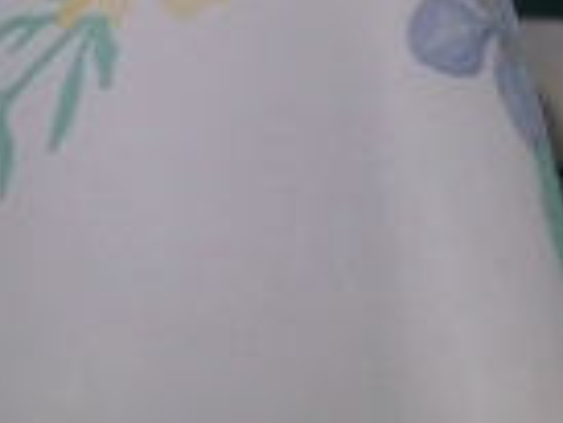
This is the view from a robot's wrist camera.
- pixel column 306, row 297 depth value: 0.067 meters
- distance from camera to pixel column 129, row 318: 0.065 meters
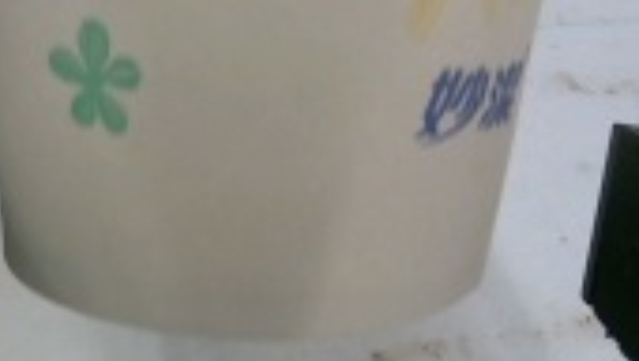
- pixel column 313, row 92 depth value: 0.076 meters
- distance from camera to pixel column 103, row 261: 0.083 meters
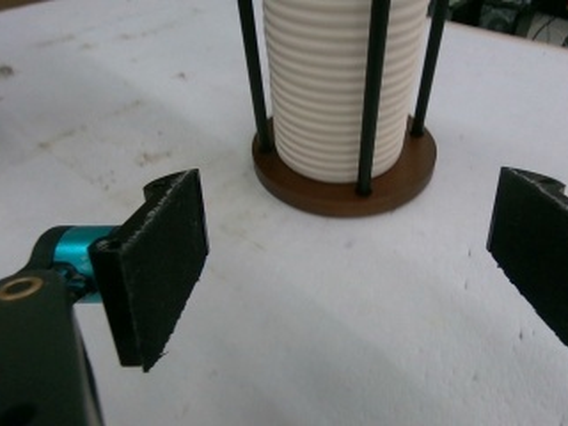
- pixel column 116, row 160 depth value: 0.241 meters
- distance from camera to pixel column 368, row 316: 0.152 meters
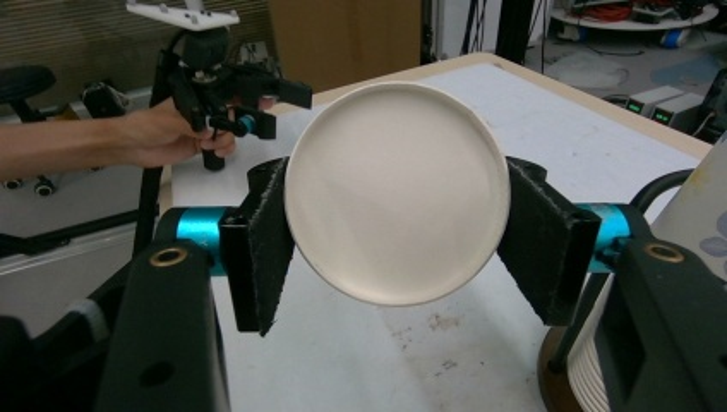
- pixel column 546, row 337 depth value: 0.232 meters
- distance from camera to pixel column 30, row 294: 1.266 meters
